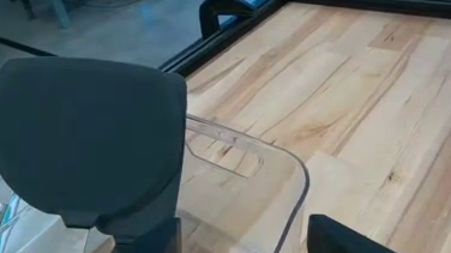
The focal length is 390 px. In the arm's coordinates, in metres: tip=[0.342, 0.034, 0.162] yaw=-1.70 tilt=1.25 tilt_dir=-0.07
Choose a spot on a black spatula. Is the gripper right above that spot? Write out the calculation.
Black spatula: pixel (86, 144)
Going straight down, the gripper lands: below the picture
Offset right in the picture ≈ -0.103 m
Offset up in the picture ≈ 0.135 m
Picture right, in the arm's axes = (cos(yaw), sin(yaw)) = (cos(-1.70), sin(-1.70)) = (-0.129, -0.992)
Picture up, in the arm's axes = (-sin(yaw), cos(yaw)) = (0.992, -0.129)
Move = offset right × picture right + offset up × picture up = -0.103 × (-0.129, -0.992) + 0.135 × (0.992, -0.129) = (0.147, 0.085) m
Goal = tip + move = (0.342, 0.034) + (0.147, 0.085) = (0.489, 0.119) m
Length of the move = √(0.147² + 0.085²) = 0.170 m
Lined up (within 0.02 m)? 0.170 ≥ 0.02, so no
